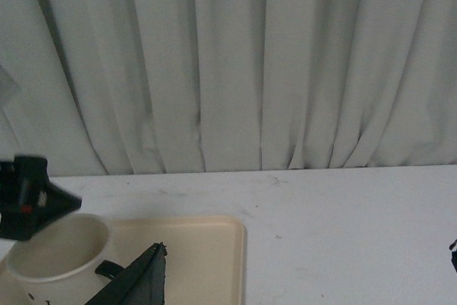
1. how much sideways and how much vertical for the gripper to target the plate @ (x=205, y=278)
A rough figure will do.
Approximately 83 mm to the left and 262 mm down.
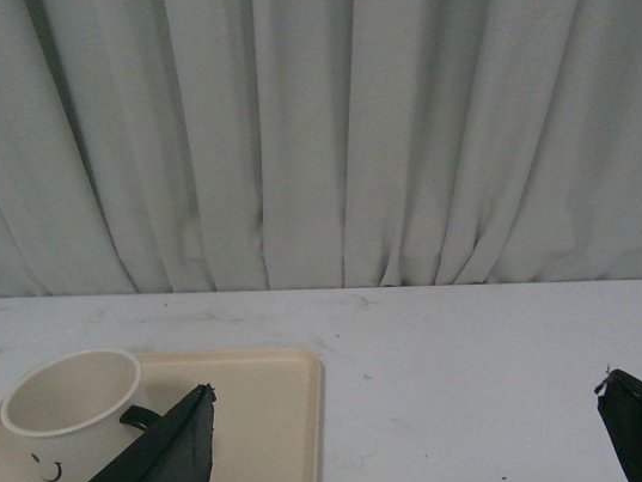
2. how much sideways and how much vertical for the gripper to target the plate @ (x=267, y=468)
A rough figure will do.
Approximately 77 mm to the left and 263 mm down.
